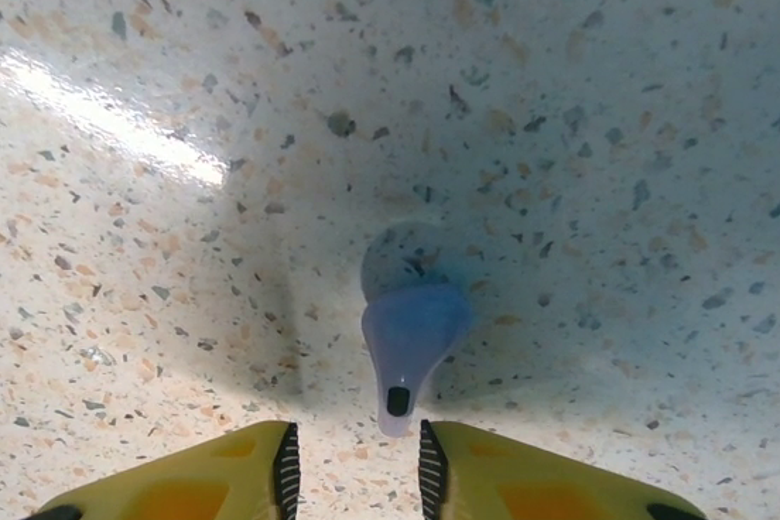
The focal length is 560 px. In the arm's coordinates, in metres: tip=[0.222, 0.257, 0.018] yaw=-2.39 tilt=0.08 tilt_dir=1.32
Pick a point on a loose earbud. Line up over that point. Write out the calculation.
Loose earbud: at (414, 334)
Spot straight below the gripper: (360, 409)
Error right in the image ~ 0.008 m
Error up in the image ~ 0.024 m
Image right, in the arm's axes = (cos(yaw), sin(yaw)) = (cos(-2.39), sin(-2.39)) = (-0.731, -0.683)
Image up, in the arm's axes = (-sin(yaw), cos(yaw)) = (0.683, -0.731)
Move = error right * image right + error up * image up = 0.008 * (-0.731, -0.683) + 0.024 * (0.683, -0.731) = (0.011, -0.023) m
Goal = tip + move = (0.222, 0.257) + (0.011, -0.023) = (0.233, 0.234) m
Distance to move = sqrt(0.011**2 + (-0.023)**2) = 0.025 m
Lined up before moving (within 0.02 m)? 0.025 >= 0.02, so no
